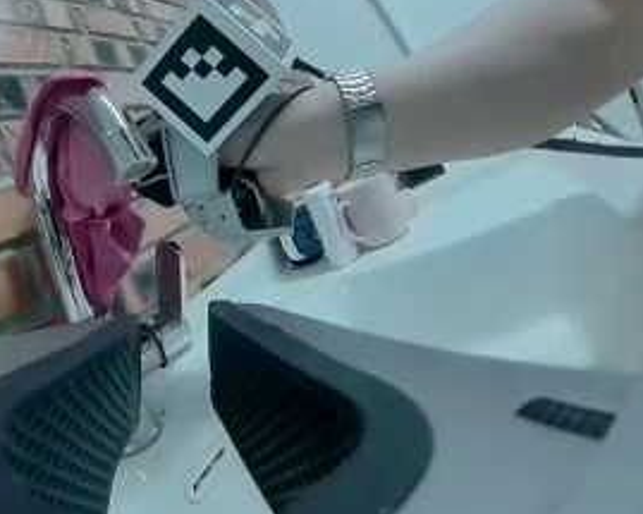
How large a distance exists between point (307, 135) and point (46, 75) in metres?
0.317

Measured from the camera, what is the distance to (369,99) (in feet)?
0.697

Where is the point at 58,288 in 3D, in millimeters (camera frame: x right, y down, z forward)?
(-180, 34, 217)

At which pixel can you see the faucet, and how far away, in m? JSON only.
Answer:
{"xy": [58, 249], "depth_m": 0.211}

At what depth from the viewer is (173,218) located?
44.5 centimetres

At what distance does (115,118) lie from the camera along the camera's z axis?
13.9cm

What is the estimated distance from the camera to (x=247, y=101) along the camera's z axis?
174 millimetres

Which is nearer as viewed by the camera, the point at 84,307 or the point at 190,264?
the point at 84,307

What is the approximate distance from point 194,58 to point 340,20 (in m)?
1.399

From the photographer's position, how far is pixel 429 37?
1.256m

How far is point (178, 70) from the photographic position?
0.159 metres

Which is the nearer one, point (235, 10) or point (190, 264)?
point (235, 10)

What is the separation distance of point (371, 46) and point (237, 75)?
136.3cm

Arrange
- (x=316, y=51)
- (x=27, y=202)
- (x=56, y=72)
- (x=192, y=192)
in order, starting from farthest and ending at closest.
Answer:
1. (x=316, y=51)
2. (x=56, y=72)
3. (x=27, y=202)
4. (x=192, y=192)

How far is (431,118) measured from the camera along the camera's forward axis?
224mm

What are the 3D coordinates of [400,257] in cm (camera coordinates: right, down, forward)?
(10.1, 0.1, 50.3)

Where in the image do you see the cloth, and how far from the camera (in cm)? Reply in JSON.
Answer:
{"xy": [96, 197], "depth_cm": 21.0}

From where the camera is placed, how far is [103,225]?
8.82 inches

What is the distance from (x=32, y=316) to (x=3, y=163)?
0.473 feet
